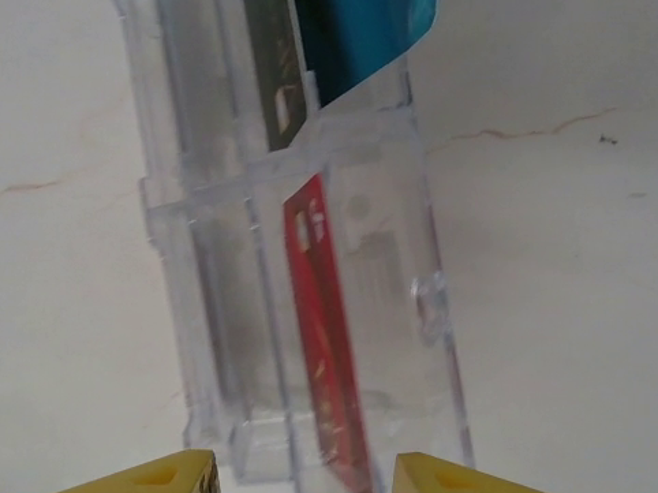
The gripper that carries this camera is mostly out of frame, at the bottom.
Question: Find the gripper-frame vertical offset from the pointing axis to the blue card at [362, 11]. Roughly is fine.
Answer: The up/down move of the end effector in its own frame that lines it up with the blue card at [362, 11] is 7 cm up.

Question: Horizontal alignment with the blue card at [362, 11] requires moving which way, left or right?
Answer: Right, judging by the image.

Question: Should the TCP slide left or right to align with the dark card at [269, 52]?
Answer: The dark card at [269, 52]? left.

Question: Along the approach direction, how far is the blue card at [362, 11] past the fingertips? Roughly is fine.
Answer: Looks like 7 cm.

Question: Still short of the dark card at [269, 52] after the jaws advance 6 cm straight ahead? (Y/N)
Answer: Y

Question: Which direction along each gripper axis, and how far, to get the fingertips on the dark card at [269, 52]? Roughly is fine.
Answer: Go 1 cm to the left, 6 cm up and 10 cm forward.

